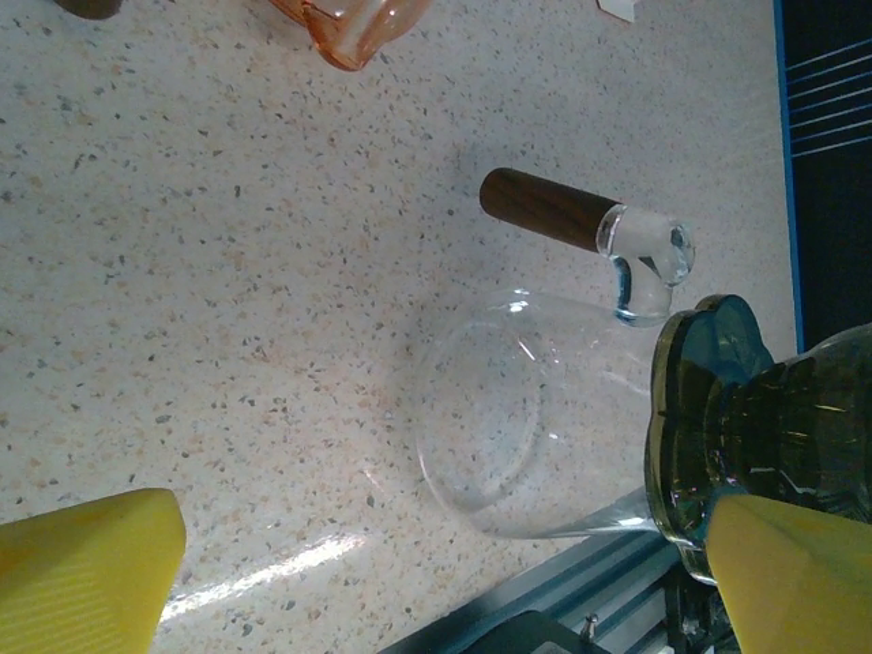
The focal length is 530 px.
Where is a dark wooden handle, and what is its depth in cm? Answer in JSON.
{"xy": [547, 207], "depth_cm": 20.5}
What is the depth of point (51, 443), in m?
0.150
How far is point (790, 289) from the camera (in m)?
0.610
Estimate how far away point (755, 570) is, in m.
0.080
